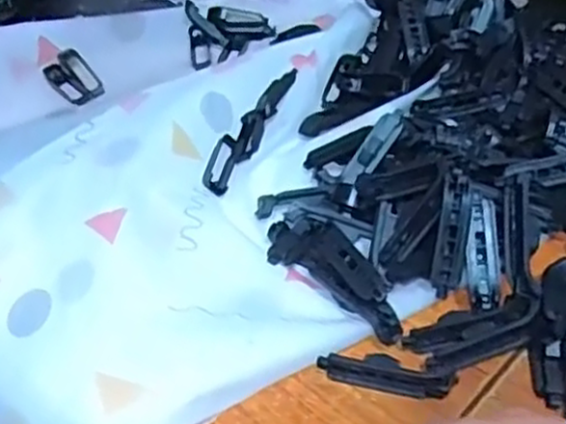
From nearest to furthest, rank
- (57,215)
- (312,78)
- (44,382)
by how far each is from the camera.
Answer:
(44,382), (57,215), (312,78)

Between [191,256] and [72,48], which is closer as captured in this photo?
[191,256]

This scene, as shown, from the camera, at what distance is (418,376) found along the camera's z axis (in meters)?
0.415

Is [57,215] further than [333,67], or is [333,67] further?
[333,67]

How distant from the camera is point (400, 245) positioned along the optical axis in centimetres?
46.3

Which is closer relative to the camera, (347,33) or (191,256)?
(191,256)

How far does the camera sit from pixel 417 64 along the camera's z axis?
0.587 meters

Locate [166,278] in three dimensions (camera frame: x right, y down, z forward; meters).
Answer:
(-0.071, 0.040, 0.451)

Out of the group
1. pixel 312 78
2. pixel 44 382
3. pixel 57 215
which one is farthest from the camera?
pixel 312 78

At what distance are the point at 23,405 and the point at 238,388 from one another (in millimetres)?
128

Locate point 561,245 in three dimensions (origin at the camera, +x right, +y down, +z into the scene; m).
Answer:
(0.183, 0.022, 0.494)

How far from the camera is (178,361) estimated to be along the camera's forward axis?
41.6 centimetres

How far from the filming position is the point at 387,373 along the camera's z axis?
1.371ft

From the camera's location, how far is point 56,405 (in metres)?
0.416

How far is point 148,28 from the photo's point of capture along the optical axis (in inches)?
25.79

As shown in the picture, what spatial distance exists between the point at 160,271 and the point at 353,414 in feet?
0.469

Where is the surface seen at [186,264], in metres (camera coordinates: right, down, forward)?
(-0.060, 0.033, 0.461)

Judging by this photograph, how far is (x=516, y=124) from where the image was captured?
0.533 metres

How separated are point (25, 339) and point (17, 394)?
0.107 feet

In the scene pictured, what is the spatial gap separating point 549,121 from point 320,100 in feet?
0.564

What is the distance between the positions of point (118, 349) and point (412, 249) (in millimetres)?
187

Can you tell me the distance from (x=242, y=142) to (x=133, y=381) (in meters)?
0.213

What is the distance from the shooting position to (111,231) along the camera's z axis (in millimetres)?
458
